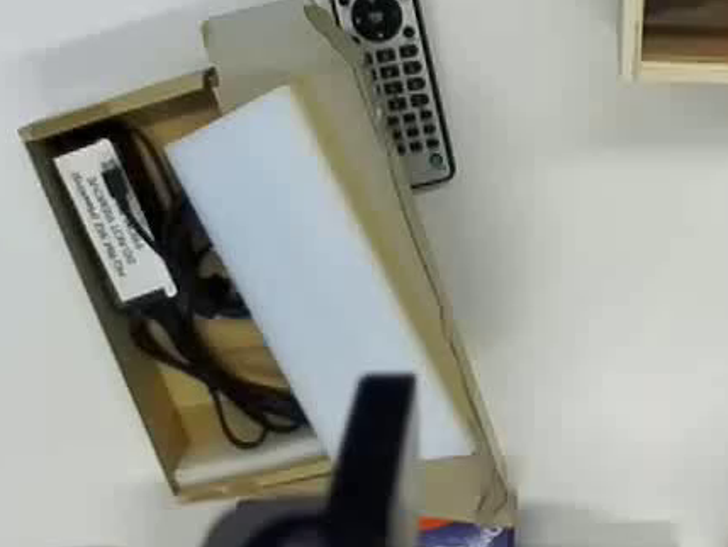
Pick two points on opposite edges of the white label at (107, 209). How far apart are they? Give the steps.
Physical size ~ 10.1 cm
Endpoints: (81, 149), (145, 295)
Apparent size = sqrt((145 - 81)**2 + (295 - 149)**2) = 159 px
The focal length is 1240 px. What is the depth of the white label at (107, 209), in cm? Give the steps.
Depth = focal length * physical size / apparent size = 1240 * 10.1 / 159 = 78.8 cm
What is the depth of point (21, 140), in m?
0.80
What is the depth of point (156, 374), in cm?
85.1
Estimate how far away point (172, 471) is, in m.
0.85
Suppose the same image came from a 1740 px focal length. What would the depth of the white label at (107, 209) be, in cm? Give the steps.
Depth = focal length * physical size / apparent size = 1740 * 10.1 / 159 = 110.5 cm
